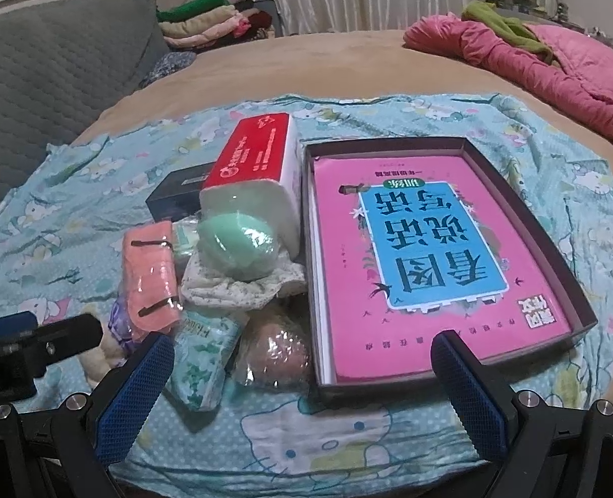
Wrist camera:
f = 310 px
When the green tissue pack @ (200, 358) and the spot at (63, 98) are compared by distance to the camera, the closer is the green tissue pack @ (200, 358).
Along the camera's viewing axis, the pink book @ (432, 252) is 271 mm out.
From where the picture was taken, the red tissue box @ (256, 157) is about 271 mm away.
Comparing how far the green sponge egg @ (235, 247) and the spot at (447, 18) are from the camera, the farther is the spot at (447, 18).
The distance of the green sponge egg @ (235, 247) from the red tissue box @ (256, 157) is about 103 mm.
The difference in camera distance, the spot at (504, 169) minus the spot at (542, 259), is 114 mm.
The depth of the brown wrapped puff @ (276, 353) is 190 mm.
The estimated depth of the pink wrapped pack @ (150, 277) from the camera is 199 mm.
